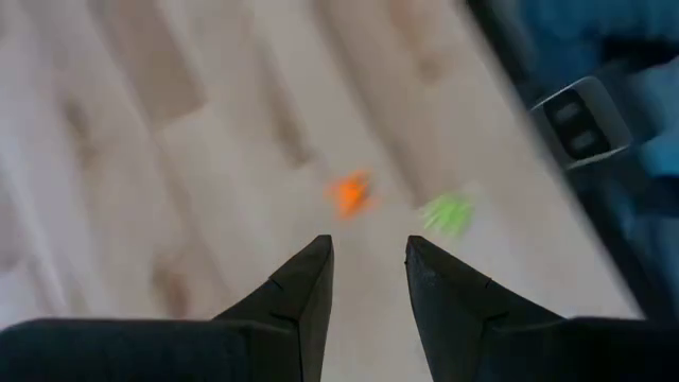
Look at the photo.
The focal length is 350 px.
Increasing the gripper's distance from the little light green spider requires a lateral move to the left.
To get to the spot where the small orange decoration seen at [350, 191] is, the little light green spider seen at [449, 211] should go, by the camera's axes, 6.2cm left, 1.3cm up and 0.0cm forward.
